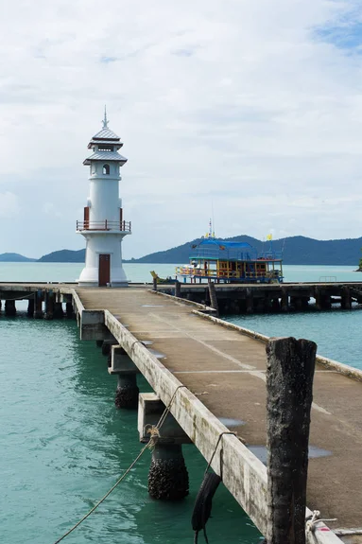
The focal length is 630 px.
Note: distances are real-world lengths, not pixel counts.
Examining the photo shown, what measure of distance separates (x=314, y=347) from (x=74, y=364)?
64.7 feet

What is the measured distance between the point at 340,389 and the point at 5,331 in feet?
87.2

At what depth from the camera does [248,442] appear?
7.27 metres

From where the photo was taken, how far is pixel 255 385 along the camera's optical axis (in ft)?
33.8

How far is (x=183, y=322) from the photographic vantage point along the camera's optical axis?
1919 centimetres

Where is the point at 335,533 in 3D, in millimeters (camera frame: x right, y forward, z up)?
(1199, 4896, -2031)

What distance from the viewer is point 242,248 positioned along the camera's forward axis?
55.1 meters

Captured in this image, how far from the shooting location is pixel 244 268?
50.4 m

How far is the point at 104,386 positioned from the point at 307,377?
50.7 feet

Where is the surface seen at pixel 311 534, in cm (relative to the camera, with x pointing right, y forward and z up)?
(99, 478, -199)

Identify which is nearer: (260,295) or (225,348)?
(225,348)

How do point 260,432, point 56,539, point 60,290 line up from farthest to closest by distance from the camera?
point 60,290 > point 56,539 > point 260,432

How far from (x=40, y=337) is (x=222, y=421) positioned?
80.4 ft

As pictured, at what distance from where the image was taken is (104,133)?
133 feet

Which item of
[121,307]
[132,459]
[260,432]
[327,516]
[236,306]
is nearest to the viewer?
[327,516]

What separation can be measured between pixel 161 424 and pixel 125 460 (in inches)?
118

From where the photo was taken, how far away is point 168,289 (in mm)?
40218

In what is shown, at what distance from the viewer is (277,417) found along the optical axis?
4.81m

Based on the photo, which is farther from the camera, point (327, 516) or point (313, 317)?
point (313, 317)

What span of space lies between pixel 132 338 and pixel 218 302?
30.1 metres

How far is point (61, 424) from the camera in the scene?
1515cm

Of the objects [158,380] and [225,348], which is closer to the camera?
[158,380]

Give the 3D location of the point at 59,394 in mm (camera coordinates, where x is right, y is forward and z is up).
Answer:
(-3536, 18250, -3564)
